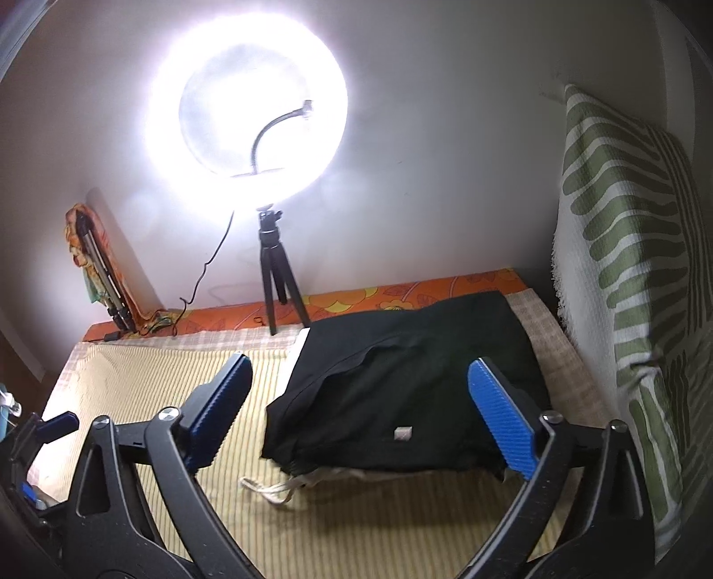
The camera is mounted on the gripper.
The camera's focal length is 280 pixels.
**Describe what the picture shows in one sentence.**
A robot gripper with blue pads is positioned over a bed-like surface with a striped cover, where a folded black cloth item lies in front of a lit ring light on a tripod, with a green and white patterned pillow on the right.

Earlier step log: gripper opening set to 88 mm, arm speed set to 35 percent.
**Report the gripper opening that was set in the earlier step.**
The gripper opening was set to 88 mm.

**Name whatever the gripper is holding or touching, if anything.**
Nothing that can be seen

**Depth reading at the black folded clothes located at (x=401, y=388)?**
approximately 0.249 metres

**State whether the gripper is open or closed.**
The gripper is open.

